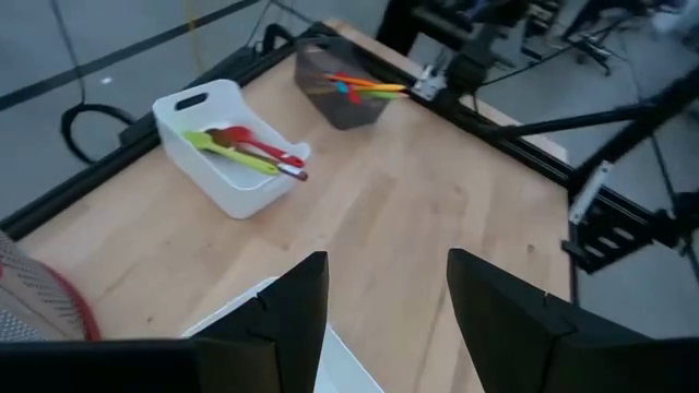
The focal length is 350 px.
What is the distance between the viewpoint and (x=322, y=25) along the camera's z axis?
2.895 feet

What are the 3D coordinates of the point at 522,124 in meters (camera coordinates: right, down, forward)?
(0.393, -0.173, 0.811)

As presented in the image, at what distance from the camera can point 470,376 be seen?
1.536ft

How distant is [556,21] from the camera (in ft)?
1.60

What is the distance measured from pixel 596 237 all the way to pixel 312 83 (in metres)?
0.77

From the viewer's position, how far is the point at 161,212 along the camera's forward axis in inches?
18.43

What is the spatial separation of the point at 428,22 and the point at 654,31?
596.4 centimetres

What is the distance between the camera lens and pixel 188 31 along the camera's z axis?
2.19 metres

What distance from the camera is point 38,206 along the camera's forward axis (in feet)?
1.32

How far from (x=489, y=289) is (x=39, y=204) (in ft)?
1.67

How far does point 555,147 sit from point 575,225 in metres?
0.25

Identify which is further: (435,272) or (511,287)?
(435,272)

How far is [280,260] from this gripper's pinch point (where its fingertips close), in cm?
39.4

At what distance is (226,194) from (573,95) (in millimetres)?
3958

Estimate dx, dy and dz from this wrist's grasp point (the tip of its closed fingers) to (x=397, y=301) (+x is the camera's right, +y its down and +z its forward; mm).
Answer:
(54, 126, 393)

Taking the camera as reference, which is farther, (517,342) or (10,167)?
(10,167)

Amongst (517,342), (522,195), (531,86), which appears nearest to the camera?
(517,342)

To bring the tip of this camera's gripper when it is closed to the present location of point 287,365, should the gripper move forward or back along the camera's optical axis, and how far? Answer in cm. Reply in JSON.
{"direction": "back", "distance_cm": 4.6}

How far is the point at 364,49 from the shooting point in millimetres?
887

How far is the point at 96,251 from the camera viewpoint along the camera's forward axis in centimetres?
40.9

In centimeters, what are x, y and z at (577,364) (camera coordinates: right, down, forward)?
(3.4, 2.5, 5.3)

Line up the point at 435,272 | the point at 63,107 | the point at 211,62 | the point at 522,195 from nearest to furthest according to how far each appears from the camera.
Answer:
1. the point at 435,272
2. the point at 522,195
3. the point at 63,107
4. the point at 211,62

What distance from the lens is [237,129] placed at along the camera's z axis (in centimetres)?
57.3

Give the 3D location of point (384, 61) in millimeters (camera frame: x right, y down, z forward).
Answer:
(82, -348, 887)

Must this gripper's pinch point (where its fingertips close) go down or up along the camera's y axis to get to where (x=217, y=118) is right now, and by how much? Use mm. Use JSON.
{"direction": "up", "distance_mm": 152}

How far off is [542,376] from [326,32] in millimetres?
920

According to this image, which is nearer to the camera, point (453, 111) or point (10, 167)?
point (453, 111)
